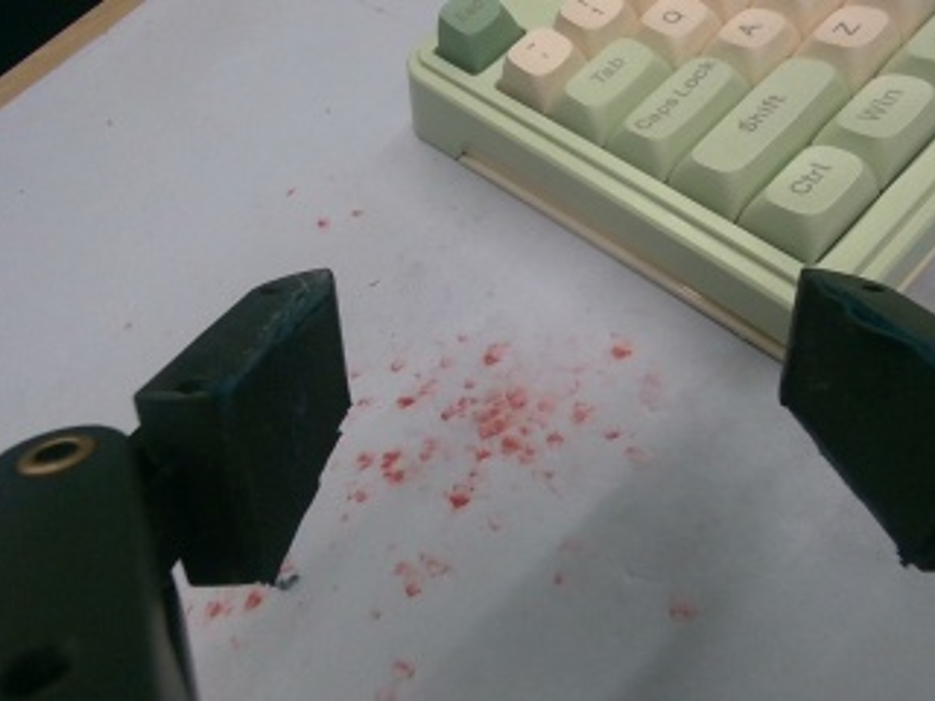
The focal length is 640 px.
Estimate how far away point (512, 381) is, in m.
0.15
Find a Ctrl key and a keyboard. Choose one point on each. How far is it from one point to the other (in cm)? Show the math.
Ctrl key: pixel (816, 197), depth ≈ 12.2 cm
Keyboard: pixel (758, 138), depth ≈ 13.2 cm
Offset in the image plane ≈ 1.7 cm
Depth offset = 13.2 − 12.2 = 1.0 cm
Distance = √(offset in the image plane² + depth offset²) = √(1.7² + 1.0²) = 2.0 cm
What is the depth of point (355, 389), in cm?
16.6
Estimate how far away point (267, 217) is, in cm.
21.2
